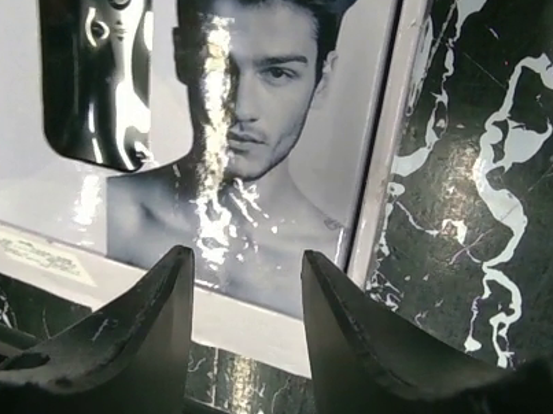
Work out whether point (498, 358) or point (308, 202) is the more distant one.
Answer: Point (498, 358).
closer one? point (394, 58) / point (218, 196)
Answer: Point (394, 58).
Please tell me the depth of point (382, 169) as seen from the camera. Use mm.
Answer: About 165 millimeters.
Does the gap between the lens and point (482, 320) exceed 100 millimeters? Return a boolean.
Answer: True
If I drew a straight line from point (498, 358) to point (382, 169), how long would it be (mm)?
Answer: About 136 millimeters.
